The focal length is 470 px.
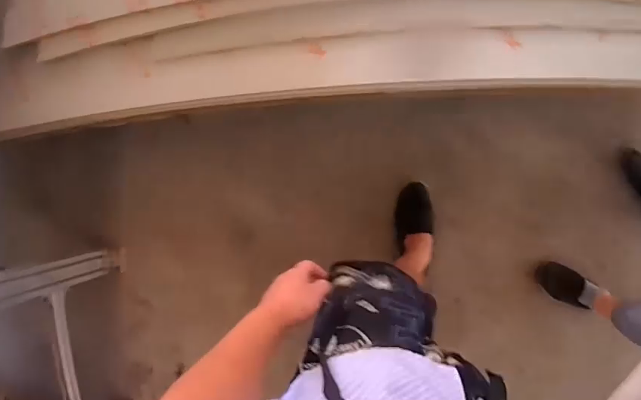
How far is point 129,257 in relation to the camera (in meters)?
1.418

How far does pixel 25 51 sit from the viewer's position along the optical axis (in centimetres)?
99.9

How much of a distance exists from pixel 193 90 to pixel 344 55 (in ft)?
1.134

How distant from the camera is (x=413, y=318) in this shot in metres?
0.654

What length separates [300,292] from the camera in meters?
0.590

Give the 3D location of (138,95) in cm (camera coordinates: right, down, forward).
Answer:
(-43.1, -24.3, 101.6)

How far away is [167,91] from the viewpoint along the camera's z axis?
100.0cm

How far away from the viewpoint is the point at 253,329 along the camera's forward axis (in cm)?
51.4

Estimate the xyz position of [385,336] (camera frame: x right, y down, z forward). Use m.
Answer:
(0.084, 0.180, 0.590)

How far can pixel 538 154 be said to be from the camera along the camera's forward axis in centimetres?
110.4

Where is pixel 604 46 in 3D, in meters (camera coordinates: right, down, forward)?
(0.601, -0.328, 0.815)

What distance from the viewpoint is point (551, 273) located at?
1198 millimetres

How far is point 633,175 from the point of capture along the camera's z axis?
1117mm
